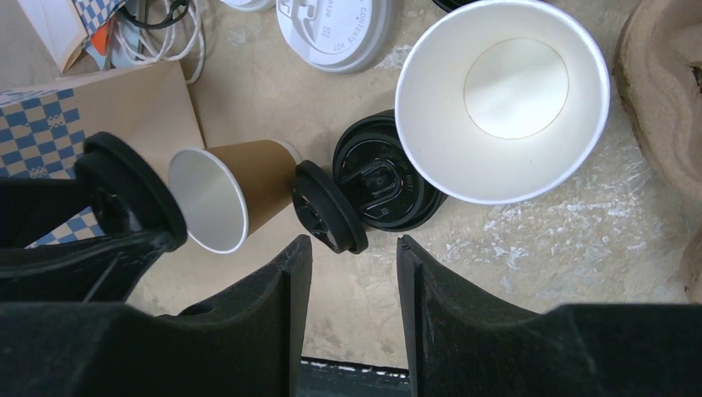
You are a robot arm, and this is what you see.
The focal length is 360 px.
Operator: Is the paper bag at (130, 102) farther from the right or left edge of the photo?
Robot: right
Operator: If the camera pans right, does the checkered bag at (42, 134) leave the frame later or earlier than whatever is at the centre right now?
Robot: earlier
